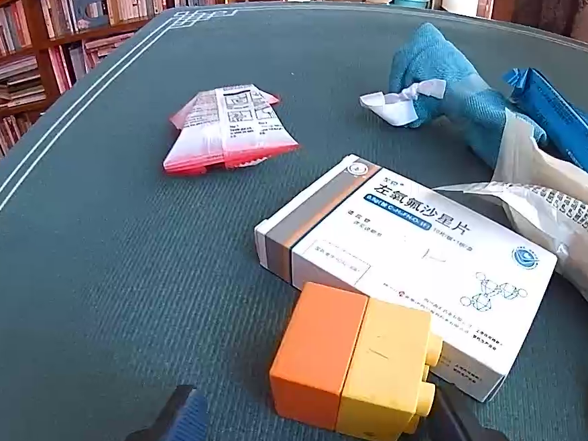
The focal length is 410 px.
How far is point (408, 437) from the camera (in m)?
0.12
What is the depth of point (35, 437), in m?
0.11
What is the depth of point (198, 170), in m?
0.19
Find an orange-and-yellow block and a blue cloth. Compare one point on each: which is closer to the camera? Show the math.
Orange-and-yellow block: at (355, 356), depth ~ 10.4 cm
Blue cloth: at (471, 102), depth ~ 19.4 cm
Depths: 10.4 < 19.4
Closer to the camera: orange-and-yellow block
